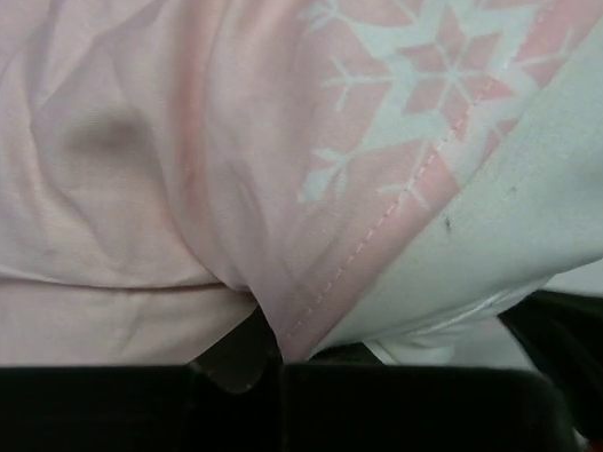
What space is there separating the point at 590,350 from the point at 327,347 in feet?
0.584

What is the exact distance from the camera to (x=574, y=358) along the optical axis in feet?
0.685

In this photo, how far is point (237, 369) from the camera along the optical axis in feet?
0.254

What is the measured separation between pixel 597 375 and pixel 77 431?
0.234 m

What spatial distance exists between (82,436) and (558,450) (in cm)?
3.3

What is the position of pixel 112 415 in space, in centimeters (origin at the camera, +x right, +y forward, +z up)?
(-1.4, 3.3, -1.4)

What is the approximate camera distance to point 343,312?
0.086 m

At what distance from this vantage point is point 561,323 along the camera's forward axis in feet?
0.708

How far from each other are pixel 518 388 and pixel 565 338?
218 millimetres

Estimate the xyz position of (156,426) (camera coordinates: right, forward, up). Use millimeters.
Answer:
(-12, 36, -16)

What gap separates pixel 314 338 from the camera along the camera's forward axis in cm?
8.8

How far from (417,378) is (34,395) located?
29mm

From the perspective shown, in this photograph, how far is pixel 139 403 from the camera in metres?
0.034

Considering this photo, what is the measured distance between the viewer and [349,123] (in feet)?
0.280

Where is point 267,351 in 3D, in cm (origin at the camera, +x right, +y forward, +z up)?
(-0.7, 8.9, -2.5)

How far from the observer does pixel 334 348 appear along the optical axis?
8.9 centimetres

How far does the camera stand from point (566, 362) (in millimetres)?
212
